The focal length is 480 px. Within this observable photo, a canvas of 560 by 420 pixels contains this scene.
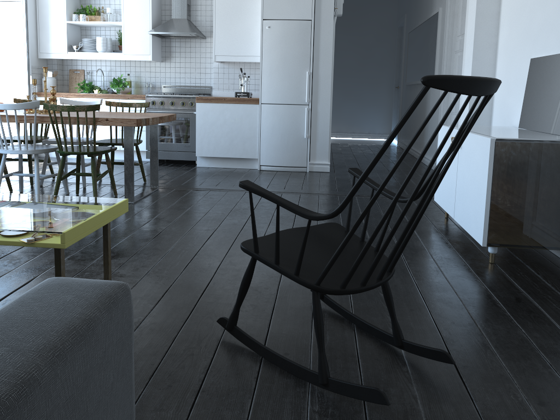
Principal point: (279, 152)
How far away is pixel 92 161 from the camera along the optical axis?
391cm

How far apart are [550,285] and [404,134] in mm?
6363

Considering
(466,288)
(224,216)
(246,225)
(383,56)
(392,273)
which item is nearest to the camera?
(392,273)

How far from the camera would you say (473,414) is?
1453 millimetres

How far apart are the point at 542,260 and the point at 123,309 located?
2603 mm

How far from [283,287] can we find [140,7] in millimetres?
5032

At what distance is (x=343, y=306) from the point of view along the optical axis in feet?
7.12

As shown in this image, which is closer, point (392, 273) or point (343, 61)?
point (392, 273)

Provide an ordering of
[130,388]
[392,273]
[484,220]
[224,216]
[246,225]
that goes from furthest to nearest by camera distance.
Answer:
[224,216] → [246,225] → [484,220] → [392,273] → [130,388]

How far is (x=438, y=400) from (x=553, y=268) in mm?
1611

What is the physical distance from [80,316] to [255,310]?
1221mm

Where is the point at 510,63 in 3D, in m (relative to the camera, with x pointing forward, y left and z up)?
(3.86, -1.85, 0.72)

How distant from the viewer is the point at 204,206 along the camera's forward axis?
3.98 meters

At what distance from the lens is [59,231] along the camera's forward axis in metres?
6.72

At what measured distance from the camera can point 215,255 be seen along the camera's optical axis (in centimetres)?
280

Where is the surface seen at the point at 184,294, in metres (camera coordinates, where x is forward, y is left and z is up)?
(2.25, 0.45, -0.66)

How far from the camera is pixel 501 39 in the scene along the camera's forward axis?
13.4 feet

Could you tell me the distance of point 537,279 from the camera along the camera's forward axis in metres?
2.56

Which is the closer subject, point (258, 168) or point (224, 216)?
point (224, 216)

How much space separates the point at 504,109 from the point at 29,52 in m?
5.70

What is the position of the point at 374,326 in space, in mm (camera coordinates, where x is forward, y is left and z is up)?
(1902, -375, -688)

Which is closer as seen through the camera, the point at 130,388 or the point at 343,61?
the point at 130,388

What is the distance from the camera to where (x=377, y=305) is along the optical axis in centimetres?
219
